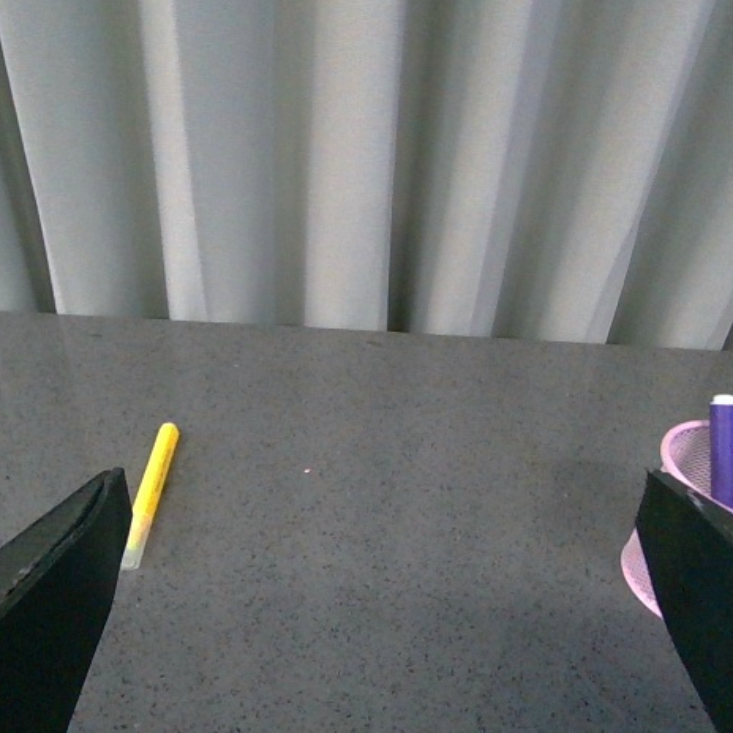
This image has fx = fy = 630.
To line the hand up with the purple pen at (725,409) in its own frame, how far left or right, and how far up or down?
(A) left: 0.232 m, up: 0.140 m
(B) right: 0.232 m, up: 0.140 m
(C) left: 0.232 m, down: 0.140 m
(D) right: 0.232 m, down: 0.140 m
D
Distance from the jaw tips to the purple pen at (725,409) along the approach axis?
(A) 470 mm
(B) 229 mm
B
